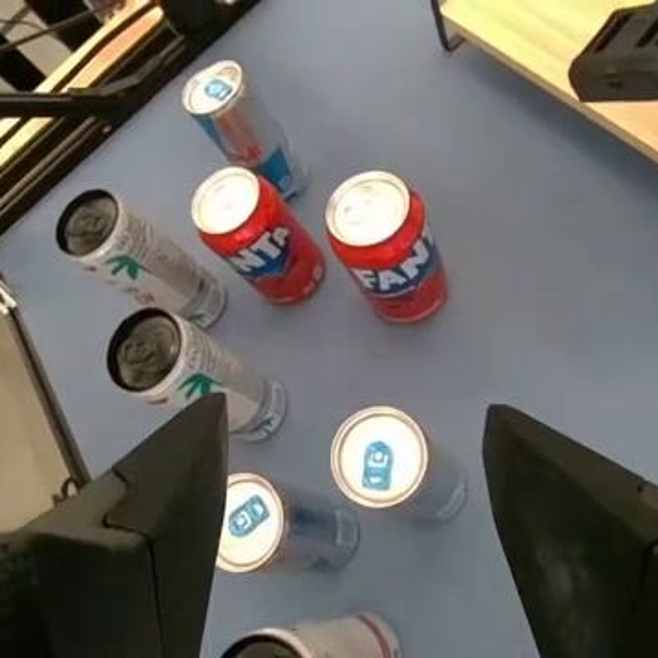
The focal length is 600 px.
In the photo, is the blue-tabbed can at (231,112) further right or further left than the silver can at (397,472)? left
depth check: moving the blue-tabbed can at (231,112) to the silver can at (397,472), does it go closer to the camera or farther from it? closer
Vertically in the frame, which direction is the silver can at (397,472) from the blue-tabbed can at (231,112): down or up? down
